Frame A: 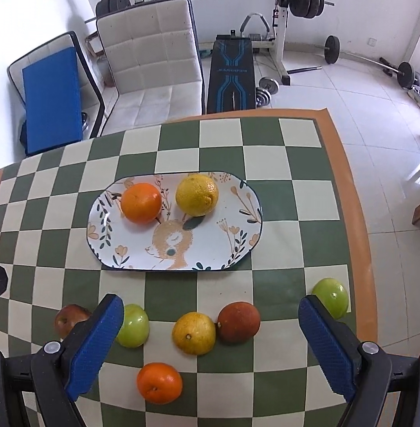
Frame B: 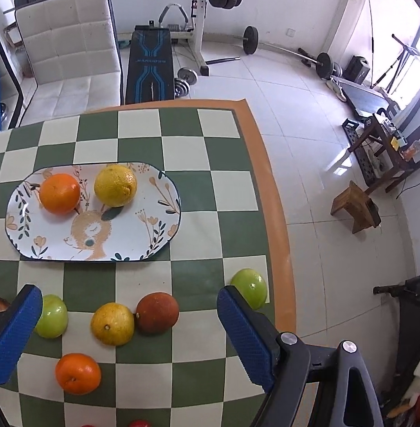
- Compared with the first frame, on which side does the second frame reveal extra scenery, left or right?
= right
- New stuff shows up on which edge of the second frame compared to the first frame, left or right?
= right
